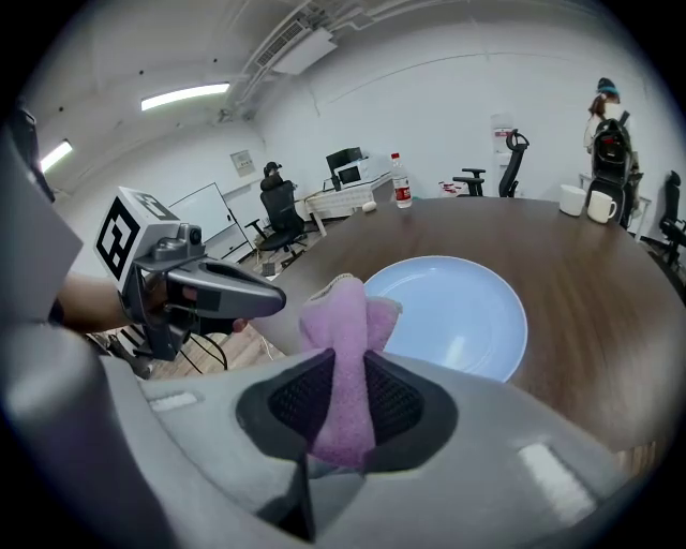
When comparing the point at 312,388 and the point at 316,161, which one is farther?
the point at 316,161

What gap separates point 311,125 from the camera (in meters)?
2.49

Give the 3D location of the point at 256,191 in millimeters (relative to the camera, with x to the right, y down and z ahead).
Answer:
(-2135, -1939, 3412)

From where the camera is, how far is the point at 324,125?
2.38m

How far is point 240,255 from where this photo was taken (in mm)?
3167

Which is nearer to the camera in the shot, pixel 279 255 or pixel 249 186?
pixel 279 255

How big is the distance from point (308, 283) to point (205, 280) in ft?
1.03

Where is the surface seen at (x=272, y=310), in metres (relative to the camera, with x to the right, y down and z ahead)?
(-0.068, 0.037, 0.143)

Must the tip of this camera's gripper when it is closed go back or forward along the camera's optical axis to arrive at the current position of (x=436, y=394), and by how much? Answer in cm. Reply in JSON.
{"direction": "back", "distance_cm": 5.6}

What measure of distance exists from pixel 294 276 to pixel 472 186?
4.826ft

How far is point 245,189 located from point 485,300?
4362 mm

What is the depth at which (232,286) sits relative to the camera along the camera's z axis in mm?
120

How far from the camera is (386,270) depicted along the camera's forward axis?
1.024 ft

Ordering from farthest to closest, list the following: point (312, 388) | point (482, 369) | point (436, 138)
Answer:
point (436, 138)
point (482, 369)
point (312, 388)

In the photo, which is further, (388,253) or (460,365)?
(388,253)

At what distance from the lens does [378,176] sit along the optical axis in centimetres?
187.6

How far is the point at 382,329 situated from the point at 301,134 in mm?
3965

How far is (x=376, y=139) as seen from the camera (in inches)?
83.49

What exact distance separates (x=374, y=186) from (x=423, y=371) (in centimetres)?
196.9

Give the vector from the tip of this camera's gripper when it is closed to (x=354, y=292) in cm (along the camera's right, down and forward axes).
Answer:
(1.4, -3.7, 1.9)

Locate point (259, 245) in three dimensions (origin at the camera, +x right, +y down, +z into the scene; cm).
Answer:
(-109.1, -33.9, 193.0)

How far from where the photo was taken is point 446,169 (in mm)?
1834

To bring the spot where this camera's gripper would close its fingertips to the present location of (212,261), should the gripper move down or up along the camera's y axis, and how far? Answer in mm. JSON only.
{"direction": "up", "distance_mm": 65}

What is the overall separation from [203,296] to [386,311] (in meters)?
0.15

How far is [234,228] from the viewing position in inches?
117.92

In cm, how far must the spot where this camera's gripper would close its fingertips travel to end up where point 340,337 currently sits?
0.9

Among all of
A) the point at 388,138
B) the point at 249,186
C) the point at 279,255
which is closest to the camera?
the point at 388,138
